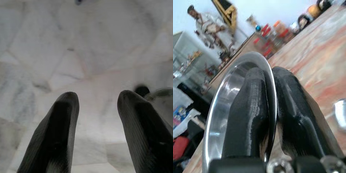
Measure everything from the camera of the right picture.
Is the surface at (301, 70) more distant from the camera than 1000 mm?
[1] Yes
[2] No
2
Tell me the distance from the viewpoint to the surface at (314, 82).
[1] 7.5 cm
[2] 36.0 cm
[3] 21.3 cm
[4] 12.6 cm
2
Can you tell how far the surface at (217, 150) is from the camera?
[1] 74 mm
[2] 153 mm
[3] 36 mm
2
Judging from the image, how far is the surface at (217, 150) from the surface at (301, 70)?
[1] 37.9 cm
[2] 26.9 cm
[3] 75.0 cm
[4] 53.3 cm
1
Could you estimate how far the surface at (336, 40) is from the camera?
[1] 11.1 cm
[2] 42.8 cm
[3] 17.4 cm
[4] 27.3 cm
2
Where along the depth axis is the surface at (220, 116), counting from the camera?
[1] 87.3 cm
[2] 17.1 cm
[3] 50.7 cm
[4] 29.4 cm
2
